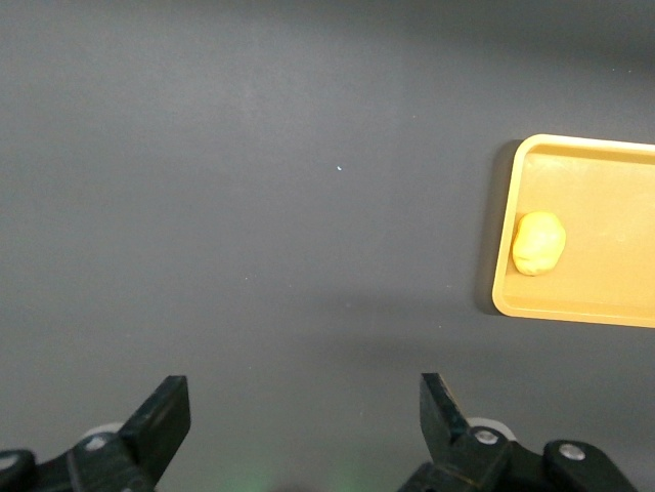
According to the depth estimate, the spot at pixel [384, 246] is 60 centimetres from the camera.
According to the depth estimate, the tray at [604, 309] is 60 centimetres from the camera.
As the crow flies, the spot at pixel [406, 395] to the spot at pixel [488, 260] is 25 centimetres.
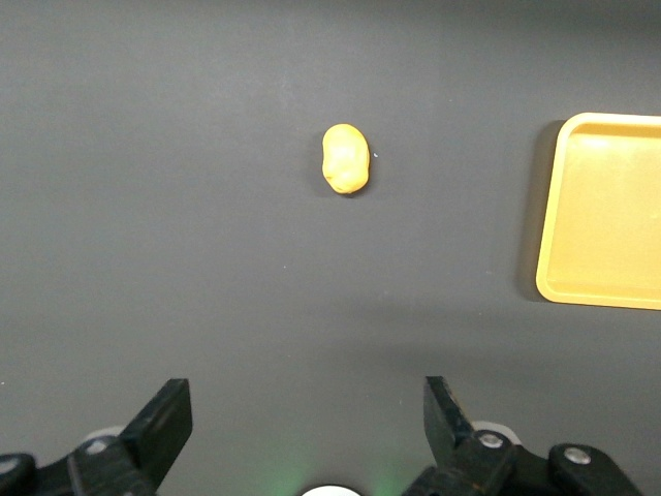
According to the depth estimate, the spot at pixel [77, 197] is 62 centimetres from the camera.
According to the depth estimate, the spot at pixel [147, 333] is 65 centimetres from the camera.
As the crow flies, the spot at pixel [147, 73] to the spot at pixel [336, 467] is 69 centimetres.
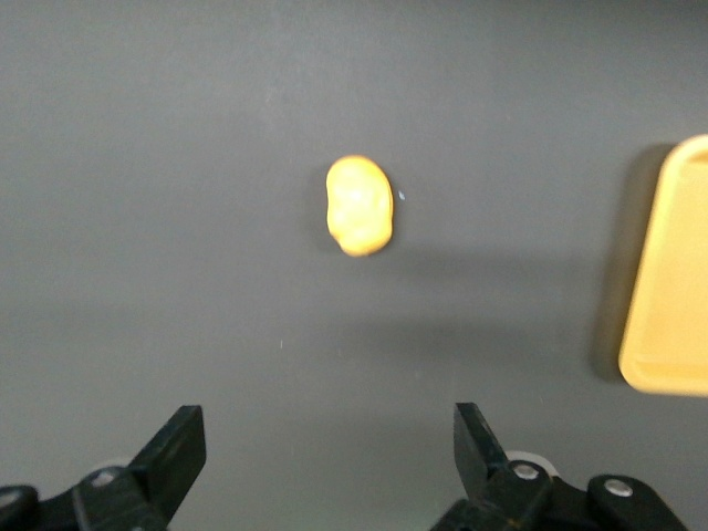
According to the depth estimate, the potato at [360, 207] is 40 centimetres from the camera.
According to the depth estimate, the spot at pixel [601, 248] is 44 centimetres from the camera.
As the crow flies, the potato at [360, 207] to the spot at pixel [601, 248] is 26 centimetres.
